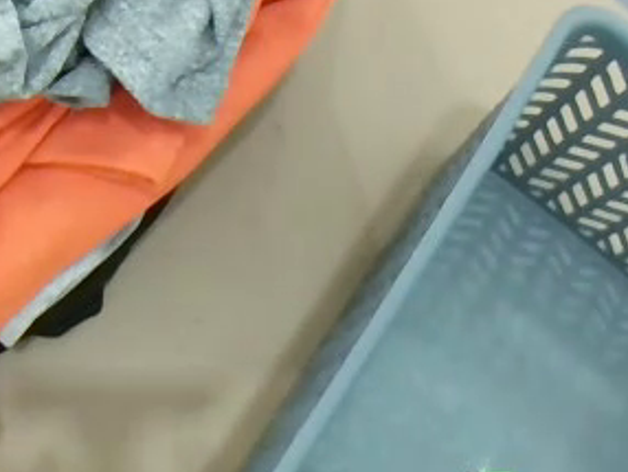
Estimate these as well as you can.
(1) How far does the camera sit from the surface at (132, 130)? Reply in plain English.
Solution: 26.5 cm or so.
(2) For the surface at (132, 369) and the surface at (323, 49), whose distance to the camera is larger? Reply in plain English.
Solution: It's the surface at (323, 49).
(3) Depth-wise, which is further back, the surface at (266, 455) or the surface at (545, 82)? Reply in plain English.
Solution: My answer is the surface at (545, 82).
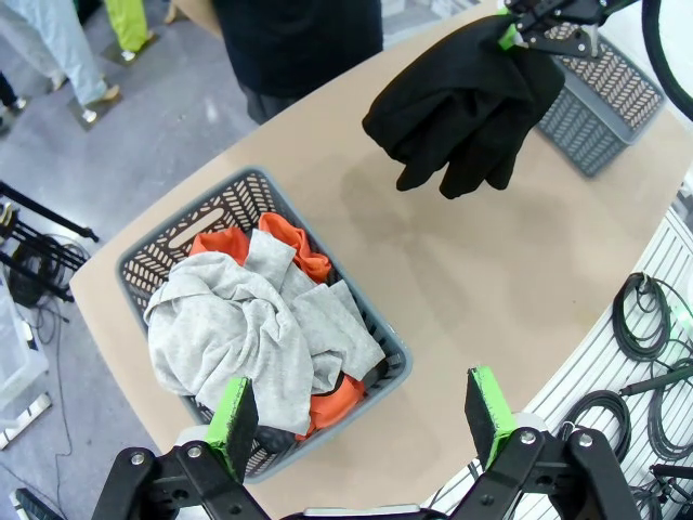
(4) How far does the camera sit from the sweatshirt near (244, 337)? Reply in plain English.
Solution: 34.8 cm or so.
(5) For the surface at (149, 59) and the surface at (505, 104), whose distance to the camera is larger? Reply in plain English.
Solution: It's the surface at (149, 59).
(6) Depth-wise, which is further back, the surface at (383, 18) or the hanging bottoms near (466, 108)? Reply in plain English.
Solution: My answer is the surface at (383, 18).
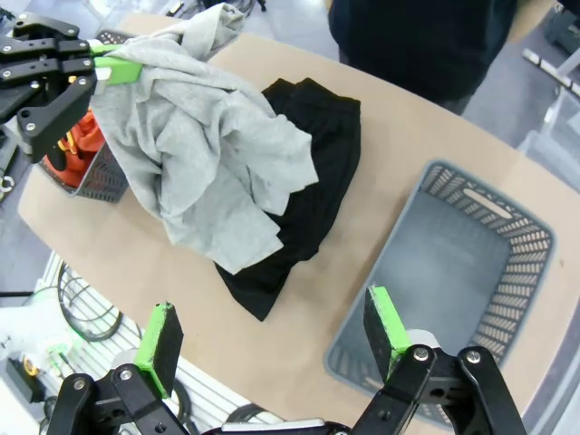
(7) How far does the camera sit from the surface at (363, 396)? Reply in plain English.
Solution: 47.5 cm or so.
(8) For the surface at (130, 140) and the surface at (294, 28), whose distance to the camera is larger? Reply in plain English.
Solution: It's the surface at (294, 28).
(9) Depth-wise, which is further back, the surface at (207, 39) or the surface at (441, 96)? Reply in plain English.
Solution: My answer is the surface at (441, 96).
